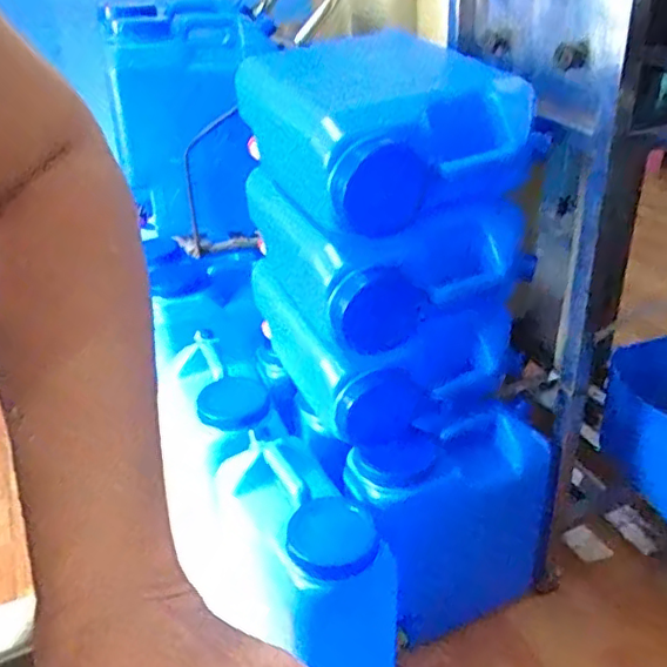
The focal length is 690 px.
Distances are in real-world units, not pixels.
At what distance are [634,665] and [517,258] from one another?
805 millimetres

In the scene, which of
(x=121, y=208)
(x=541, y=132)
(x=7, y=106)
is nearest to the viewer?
(x=7, y=106)

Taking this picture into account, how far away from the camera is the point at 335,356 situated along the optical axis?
3.382ft

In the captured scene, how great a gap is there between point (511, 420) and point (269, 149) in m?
0.596

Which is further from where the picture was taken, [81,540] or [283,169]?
[283,169]

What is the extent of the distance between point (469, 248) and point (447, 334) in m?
0.154

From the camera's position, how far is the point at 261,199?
3.896ft

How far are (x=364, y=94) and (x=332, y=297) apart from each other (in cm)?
29.2

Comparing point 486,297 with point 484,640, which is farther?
point 484,640

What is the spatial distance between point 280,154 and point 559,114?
0.418 m

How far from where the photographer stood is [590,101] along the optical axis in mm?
954

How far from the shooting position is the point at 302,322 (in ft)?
3.625

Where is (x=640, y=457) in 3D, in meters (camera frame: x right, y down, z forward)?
(0.601, 0.243, 1.351)

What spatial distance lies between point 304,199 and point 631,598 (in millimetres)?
1054

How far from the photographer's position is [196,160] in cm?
157.8

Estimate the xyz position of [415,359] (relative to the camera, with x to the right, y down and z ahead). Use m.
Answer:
(0.134, 0.043, 1.130)

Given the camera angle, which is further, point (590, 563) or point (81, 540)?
point (590, 563)

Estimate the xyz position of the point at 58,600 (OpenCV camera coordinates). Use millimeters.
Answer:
(-94, 92, 237)

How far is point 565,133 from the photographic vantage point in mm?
1007

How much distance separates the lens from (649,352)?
4.602 feet

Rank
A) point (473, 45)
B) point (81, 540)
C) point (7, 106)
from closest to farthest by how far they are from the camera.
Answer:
point (81, 540), point (7, 106), point (473, 45)

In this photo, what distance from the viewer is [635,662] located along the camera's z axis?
127.6 centimetres

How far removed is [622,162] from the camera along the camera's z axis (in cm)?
105.4
